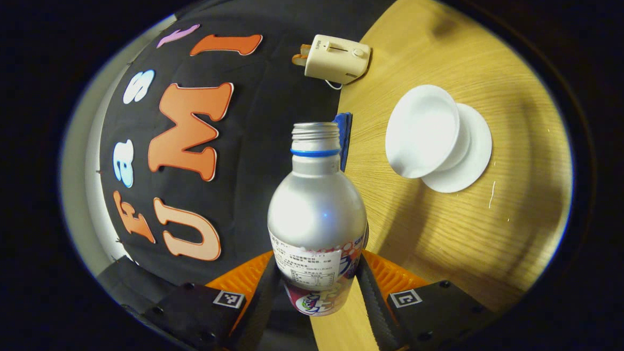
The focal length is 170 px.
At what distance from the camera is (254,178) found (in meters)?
0.531

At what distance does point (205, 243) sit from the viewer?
19.91 inches

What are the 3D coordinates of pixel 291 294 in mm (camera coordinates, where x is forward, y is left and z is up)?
(106, 17, -109)

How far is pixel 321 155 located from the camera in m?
0.086

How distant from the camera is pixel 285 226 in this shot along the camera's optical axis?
85mm

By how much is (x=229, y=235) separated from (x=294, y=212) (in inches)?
22.21

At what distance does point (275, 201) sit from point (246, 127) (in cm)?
51.8

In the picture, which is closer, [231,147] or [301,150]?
[301,150]

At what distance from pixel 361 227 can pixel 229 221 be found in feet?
1.793

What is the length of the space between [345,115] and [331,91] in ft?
0.587

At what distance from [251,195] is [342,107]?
43.8cm

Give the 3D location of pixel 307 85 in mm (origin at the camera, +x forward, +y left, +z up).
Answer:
(501, 14, 342)

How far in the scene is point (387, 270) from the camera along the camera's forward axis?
92mm

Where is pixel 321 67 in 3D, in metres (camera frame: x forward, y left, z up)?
(0.348, -0.024, 0.310)

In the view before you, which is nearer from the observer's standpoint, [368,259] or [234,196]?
[368,259]

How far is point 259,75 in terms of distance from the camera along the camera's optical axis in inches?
18.33

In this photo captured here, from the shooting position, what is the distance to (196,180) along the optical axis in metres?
0.479

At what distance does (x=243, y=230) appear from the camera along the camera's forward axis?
53.0 centimetres

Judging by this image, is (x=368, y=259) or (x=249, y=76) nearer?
(x=368, y=259)

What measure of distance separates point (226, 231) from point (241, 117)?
452 mm

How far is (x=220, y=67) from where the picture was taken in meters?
0.434
